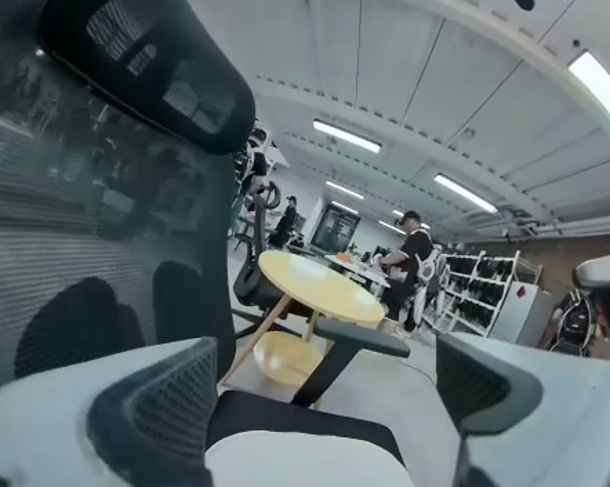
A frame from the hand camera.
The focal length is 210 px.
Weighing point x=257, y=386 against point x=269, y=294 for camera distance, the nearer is point x=257, y=386.
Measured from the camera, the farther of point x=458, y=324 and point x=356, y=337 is point x=458, y=324.
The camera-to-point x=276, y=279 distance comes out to sixty-eight centimetres.
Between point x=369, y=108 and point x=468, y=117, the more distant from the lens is point x=369, y=108.
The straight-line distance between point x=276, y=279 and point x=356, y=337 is thirty-three centimetres.
